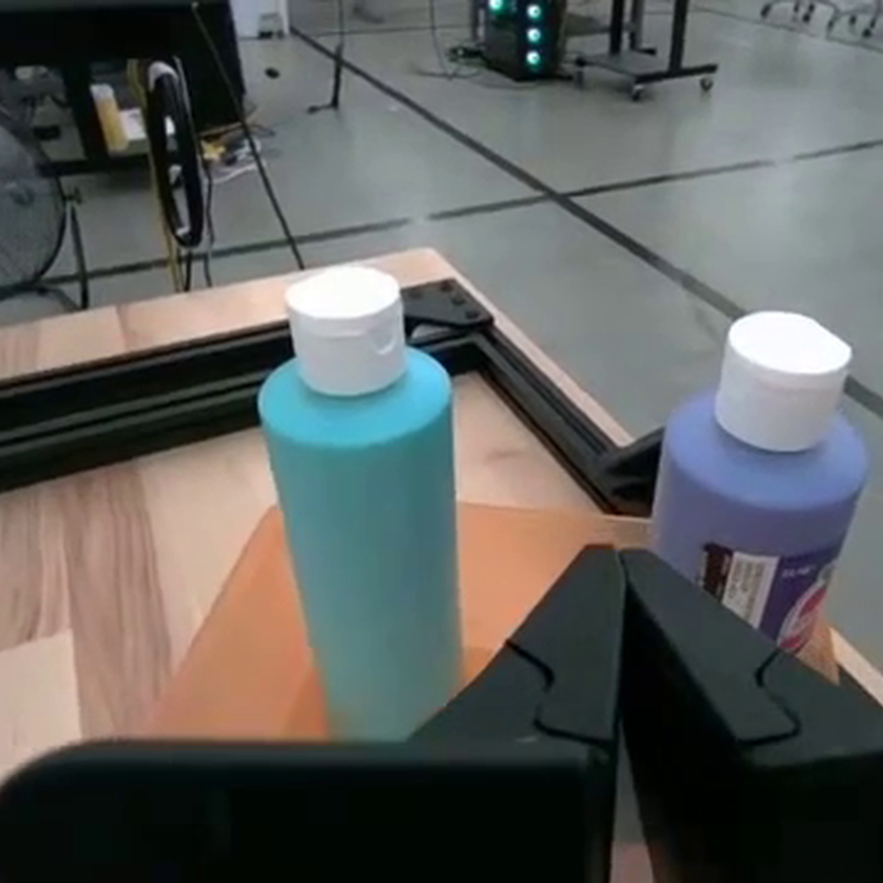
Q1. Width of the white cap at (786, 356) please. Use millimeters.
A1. 27

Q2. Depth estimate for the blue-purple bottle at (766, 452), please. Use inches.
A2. 7.3

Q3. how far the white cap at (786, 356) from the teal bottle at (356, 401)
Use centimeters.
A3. 10.4

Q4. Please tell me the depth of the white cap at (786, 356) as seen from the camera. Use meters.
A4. 0.177

